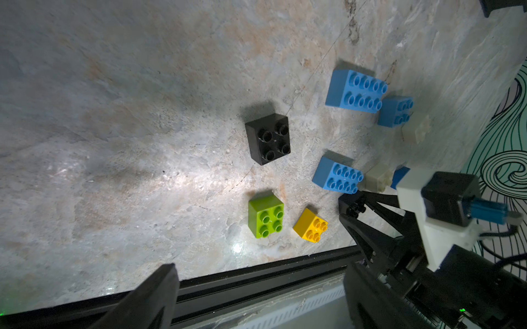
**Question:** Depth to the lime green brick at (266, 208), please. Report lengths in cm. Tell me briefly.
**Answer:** Its depth is about 17.9 centimeters.

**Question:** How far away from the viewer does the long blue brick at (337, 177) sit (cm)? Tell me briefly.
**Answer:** I'd say 21.7 centimeters.

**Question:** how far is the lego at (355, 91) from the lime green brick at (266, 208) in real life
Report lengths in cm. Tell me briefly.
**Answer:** It comes to 13.9 centimeters.

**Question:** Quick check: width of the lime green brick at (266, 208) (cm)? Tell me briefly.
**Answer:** Just about 3.5 centimeters.

